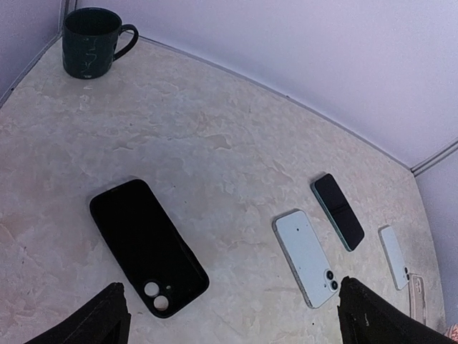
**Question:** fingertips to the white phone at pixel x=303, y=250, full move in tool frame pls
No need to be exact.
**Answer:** 11 cm to the right, 17 cm down, 20 cm forward

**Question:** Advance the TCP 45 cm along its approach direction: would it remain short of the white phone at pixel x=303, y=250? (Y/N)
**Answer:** N

